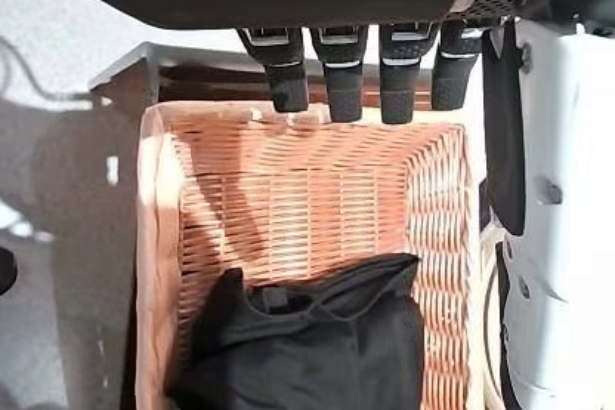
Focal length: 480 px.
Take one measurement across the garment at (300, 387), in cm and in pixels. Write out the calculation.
Physical size ≈ 17.5 cm
Edge pixels: (173, 400), (421, 375)
Apparent size = sqrt((421 - 173)^2 + (400 - 375)^2) = 249 px
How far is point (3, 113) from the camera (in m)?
0.551
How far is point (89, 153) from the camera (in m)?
0.592
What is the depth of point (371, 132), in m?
0.348
